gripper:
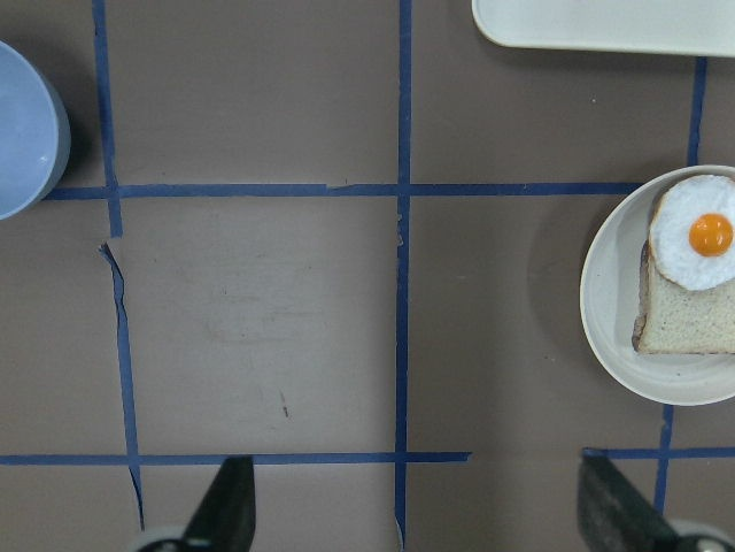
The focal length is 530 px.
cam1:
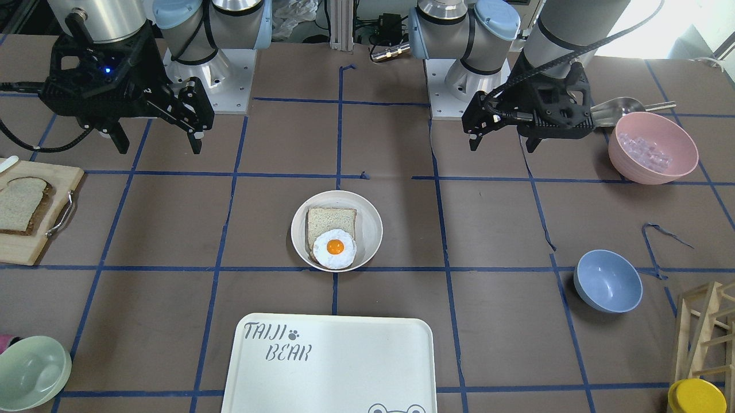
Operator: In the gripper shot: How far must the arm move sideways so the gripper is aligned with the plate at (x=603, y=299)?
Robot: Close to 0.183 m right.
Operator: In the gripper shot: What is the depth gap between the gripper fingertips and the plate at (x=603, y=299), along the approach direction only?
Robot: It's 0.297 m.
